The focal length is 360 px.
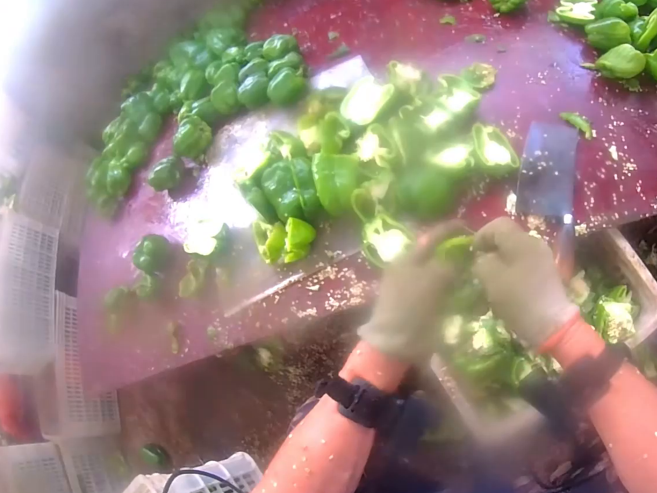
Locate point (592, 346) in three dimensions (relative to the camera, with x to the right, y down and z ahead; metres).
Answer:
(0.206, 0.075, 0.218)

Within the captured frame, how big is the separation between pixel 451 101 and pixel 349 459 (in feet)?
1.659

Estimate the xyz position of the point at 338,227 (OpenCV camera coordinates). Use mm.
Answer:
(15, -29, 564)

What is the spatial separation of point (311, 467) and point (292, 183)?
39.8cm

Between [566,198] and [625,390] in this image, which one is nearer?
[625,390]

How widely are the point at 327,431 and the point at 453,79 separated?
52.9 centimetres

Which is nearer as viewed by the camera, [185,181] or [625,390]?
[625,390]

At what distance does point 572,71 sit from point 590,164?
0.200 metres

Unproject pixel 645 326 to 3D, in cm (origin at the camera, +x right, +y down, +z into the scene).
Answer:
(42.9, 9.7, 34.0)

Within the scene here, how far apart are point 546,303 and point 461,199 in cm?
27.9

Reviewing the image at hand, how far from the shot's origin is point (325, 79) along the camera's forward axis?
26.80 inches

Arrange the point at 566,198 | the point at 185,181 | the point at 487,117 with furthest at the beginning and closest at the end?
the point at 185,181, the point at 487,117, the point at 566,198

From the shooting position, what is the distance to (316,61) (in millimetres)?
721

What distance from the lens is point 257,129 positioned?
71.5cm

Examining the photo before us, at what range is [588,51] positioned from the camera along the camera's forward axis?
1.545 feet

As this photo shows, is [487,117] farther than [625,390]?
Yes

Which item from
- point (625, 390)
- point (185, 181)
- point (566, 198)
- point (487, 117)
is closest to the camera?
point (625, 390)

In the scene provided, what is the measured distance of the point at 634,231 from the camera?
23.28 inches

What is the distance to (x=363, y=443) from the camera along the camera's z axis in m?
0.281

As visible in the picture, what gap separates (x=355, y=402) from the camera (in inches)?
10.88

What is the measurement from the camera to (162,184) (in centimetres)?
73.3

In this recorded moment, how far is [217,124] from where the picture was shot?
2.539 ft

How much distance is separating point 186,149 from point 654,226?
103.6 cm
